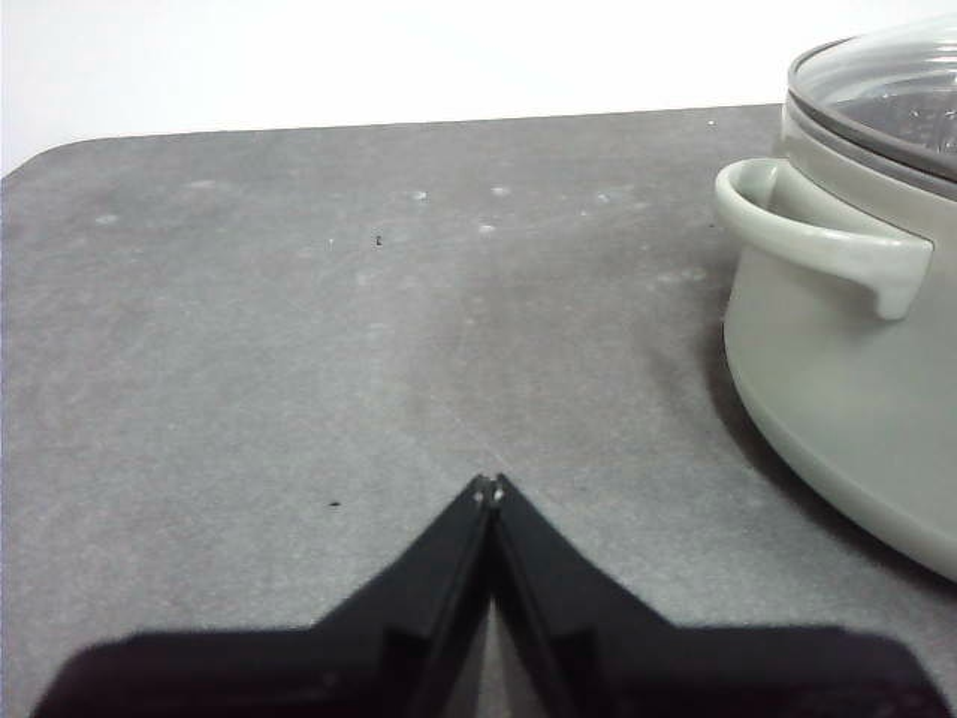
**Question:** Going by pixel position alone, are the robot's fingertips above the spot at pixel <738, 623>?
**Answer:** Yes.

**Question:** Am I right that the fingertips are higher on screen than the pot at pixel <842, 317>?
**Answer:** No.

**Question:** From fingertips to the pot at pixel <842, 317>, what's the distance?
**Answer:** Estimated at 0.138 meters.

